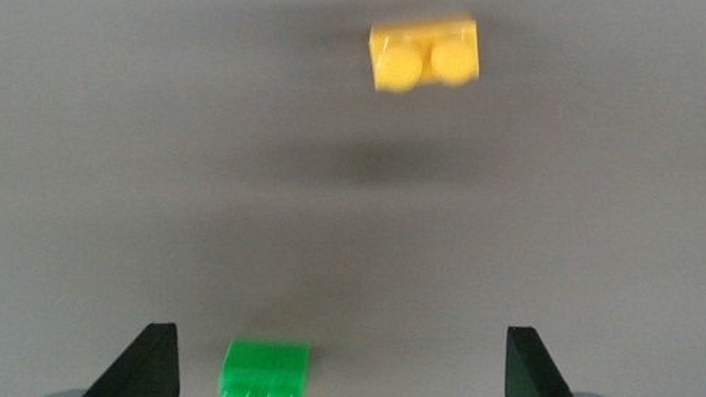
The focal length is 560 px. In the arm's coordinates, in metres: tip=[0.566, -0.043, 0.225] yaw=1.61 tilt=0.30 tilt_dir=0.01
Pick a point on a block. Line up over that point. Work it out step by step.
Block: pixel (434, 51)
Spot straight below the gripper: (365, 94)
Error right in the picture ≈ 0.043 m
Error up in the picture ≈ 0.038 m
Picture right, in the arm's axes = (cos(yaw), sin(yaw)) = (cos(1.61), sin(1.61)) = (-0.039, 0.999)
Picture up, in the arm's axes = (-sin(yaw), cos(yaw)) = (-0.999, -0.039)
Move = error right × picture right + error up × picture up = 0.043 × (-0.039, 0.999) + 0.038 × (-0.999, -0.039) = (-0.040, 0.041) m
Goal = tip + move = (0.566, -0.043) + (-0.040, 0.041) = (0.526, -0.002) m
Distance to move = √((-0.040)² + 0.041²) = 0.057 m
Lined up before moving (within 0.02 m)? 0.057 ≥ 0.02, so no
